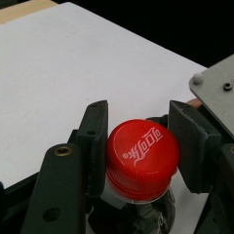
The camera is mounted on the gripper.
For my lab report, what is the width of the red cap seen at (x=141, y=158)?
2.9cm.
